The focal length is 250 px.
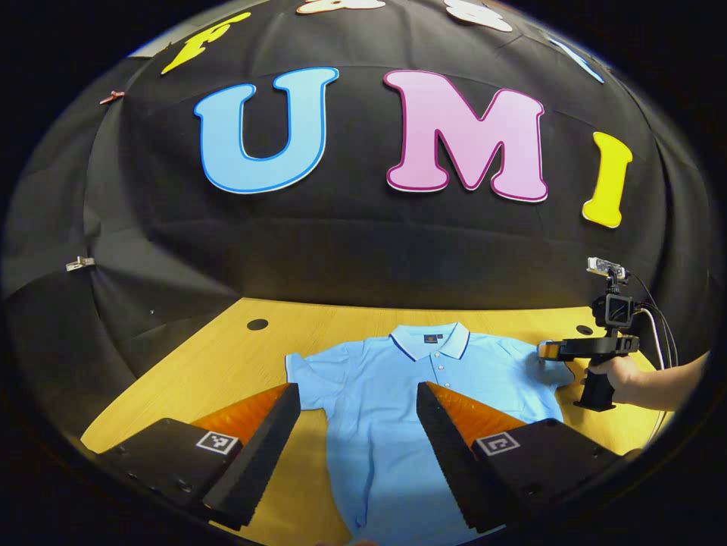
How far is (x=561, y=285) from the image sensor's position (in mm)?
489

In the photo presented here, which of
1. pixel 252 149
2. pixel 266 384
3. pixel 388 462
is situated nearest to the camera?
pixel 388 462

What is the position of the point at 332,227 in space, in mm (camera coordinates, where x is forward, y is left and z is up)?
(471, 62, 102)

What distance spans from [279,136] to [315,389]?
502 mm

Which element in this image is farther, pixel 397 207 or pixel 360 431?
pixel 397 207

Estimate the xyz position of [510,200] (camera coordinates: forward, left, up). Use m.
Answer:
(0.404, -0.292, 0.165)

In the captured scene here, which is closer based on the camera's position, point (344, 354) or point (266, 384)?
point (266, 384)

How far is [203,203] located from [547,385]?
0.79 metres

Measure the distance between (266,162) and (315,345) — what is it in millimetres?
410

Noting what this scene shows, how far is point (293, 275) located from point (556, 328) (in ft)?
2.15

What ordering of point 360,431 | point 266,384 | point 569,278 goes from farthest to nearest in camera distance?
1. point 569,278
2. point 266,384
3. point 360,431

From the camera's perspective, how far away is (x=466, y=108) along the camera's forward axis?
0.33 m

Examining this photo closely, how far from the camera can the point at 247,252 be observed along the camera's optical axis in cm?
52.3

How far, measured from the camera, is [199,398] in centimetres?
28.1

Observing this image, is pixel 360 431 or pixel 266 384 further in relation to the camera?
pixel 266 384

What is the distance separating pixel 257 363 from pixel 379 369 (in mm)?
218

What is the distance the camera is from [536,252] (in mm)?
455

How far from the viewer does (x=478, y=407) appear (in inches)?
4.03

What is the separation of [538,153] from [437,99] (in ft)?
0.77

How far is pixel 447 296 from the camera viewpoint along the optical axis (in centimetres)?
55.0

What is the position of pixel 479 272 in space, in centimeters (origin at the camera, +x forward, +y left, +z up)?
(50.3, -25.8, 0.2)

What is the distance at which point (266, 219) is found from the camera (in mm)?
465

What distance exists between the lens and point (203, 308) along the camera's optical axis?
58.8 cm
